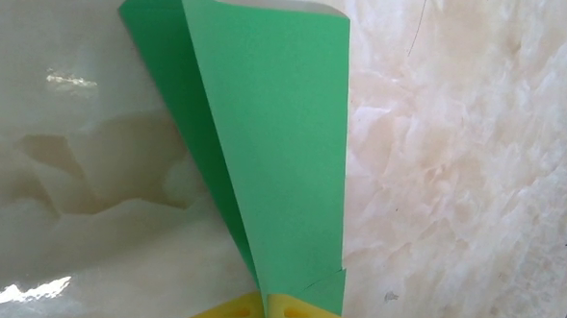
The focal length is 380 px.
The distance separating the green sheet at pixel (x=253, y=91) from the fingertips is 6.4 centimetres.
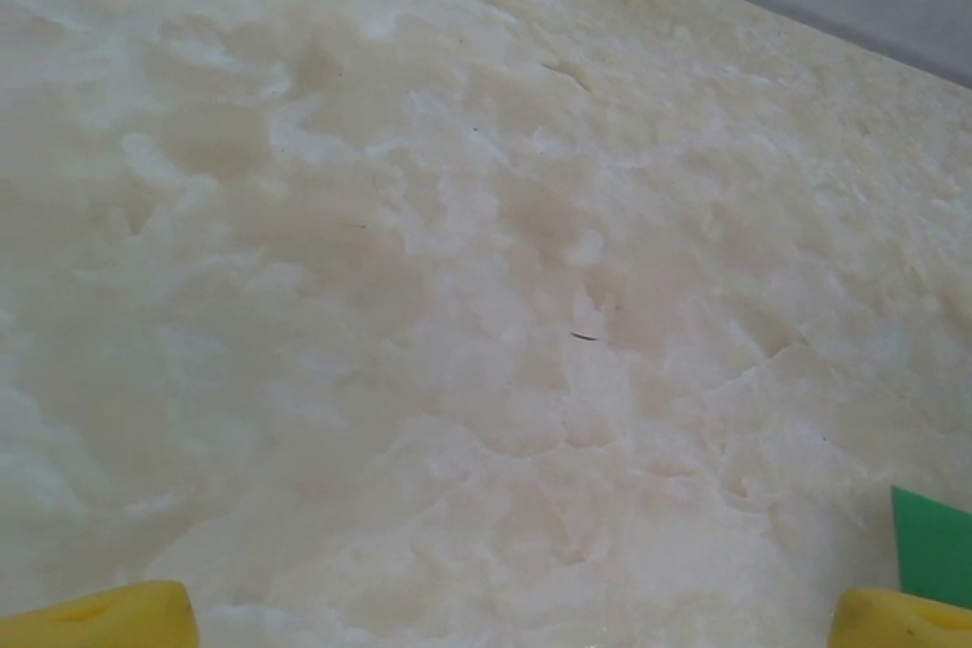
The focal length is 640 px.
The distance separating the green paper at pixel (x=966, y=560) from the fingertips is 31.8 centimetres.
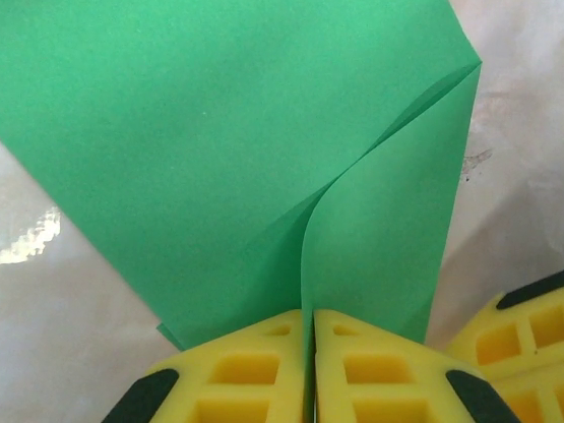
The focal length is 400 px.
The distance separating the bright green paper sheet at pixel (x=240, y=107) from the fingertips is 5.3 centimetres.
